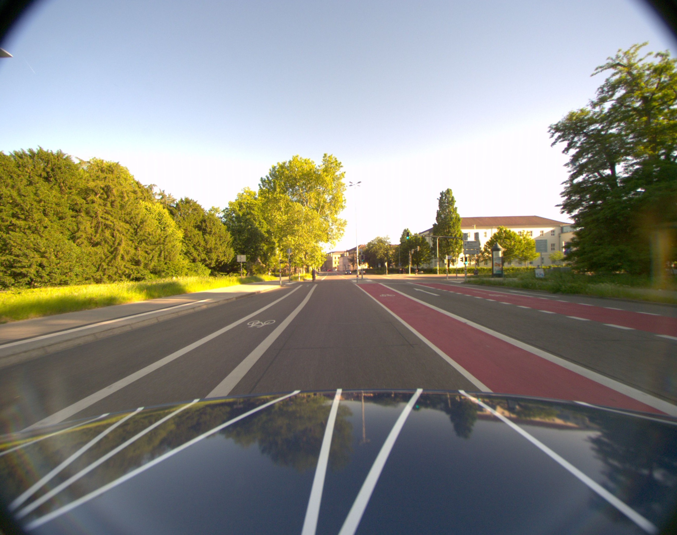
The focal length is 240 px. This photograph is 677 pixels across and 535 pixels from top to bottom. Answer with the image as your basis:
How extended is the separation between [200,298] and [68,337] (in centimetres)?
849

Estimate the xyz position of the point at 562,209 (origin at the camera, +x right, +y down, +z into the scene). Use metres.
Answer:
(21.42, -5.82, 22.84)

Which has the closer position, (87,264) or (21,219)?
(21,219)

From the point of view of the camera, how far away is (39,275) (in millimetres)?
22746

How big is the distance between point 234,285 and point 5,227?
21845mm

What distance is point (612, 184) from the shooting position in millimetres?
18119

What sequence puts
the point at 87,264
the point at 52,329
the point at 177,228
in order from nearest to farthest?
the point at 52,329 → the point at 87,264 → the point at 177,228

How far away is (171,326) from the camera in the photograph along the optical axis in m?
7.69

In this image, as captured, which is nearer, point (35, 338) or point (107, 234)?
point (35, 338)

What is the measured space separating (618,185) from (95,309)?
37114mm

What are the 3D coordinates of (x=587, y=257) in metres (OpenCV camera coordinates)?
(19.86, -0.99, 19.07)

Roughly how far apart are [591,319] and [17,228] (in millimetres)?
41534

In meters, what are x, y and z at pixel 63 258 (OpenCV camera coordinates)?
(-27.19, -1.11, 23.35)

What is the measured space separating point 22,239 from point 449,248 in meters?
66.8

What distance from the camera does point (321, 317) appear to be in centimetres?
829

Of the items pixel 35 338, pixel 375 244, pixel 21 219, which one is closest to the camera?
pixel 35 338

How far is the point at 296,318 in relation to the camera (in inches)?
330

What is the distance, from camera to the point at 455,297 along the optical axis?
12731 millimetres

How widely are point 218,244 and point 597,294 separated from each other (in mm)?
50062

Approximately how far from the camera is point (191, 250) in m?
41.1

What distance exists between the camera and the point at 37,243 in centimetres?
2206

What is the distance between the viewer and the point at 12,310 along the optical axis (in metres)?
8.61

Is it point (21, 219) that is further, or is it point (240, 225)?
point (240, 225)
